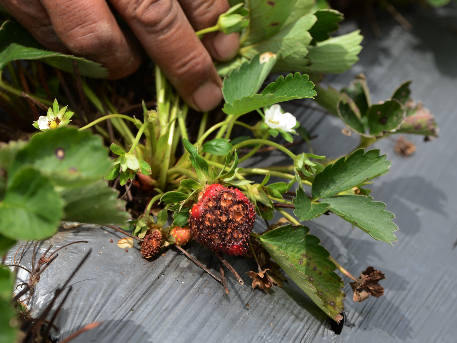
Straight-line distance, the white strawberry flower at (53,118) to the brown dried stem at (198,263): 3.9 in.
The camera's distance to the green stem at (168,145) comes out to 9.0 in.
Measured point to point, the green stem at (168,145) and the red strawberry at (222,219) are 2.4 in apart.
The camera is separated from the white strawberry flower at (53,118) by 7.9 in.
In camera coordinates, the red strawberry at (222,219) has a depth of 7.4 in.
